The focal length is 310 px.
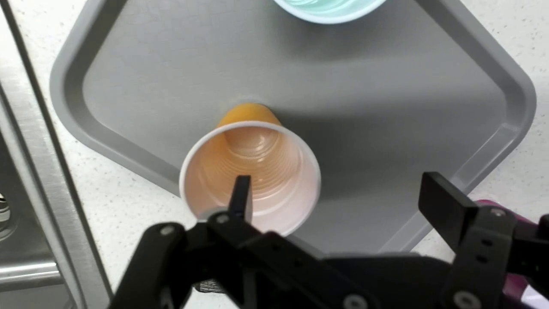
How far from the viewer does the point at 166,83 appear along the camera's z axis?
291 mm

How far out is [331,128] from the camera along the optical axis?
12.82 inches

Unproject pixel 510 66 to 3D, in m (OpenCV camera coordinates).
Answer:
(0.227, -0.083, 0.306)

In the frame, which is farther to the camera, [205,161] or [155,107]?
[155,107]

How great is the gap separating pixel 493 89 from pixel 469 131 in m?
0.049

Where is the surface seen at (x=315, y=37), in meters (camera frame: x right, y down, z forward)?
(0.036, -0.105, 0.290)

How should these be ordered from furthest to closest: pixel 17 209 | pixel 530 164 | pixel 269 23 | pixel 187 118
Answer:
pixel 17 209 > pixel 530 164 > pixel 187 118 > pixel 269 23

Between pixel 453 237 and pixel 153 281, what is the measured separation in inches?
4.64

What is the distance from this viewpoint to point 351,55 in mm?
300

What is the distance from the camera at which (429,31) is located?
299mm

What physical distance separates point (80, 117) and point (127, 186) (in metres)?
0.083

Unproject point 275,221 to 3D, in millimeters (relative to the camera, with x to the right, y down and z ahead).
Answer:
(-1, 53, 235)

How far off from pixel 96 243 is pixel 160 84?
0.650 ft

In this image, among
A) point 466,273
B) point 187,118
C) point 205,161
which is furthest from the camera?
point 187,118

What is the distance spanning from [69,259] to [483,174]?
475 millimetres

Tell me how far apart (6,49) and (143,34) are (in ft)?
0.380

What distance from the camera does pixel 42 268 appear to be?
0.478 meters

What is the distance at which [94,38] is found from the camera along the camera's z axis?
10.35 inches

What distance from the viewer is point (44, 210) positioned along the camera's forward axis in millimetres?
327

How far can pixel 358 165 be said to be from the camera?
34.6 centimetres

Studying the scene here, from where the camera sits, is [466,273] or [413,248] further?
[413,248]

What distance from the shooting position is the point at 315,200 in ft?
0.701

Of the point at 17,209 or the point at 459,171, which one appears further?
the point at 17,209
